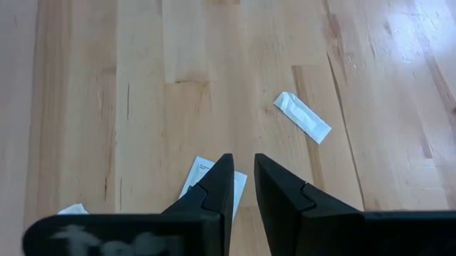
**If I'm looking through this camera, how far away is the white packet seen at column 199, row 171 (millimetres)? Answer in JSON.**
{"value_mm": 207}

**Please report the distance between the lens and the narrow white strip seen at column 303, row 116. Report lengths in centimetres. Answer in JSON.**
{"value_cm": 23.1}

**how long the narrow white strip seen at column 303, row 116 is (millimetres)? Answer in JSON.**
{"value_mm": 62}

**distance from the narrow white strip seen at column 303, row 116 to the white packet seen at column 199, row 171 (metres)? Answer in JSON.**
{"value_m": 0.115}

